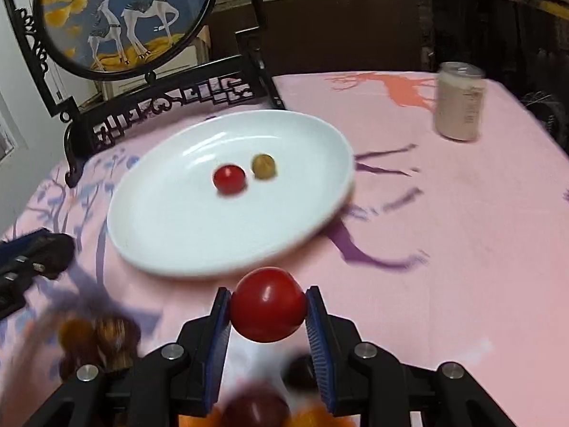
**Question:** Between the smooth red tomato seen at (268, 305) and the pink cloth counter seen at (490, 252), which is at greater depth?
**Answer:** pink cloth counter

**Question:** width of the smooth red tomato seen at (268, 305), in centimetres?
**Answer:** 3.0

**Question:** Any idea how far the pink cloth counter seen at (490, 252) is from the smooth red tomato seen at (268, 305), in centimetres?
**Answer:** 20.0

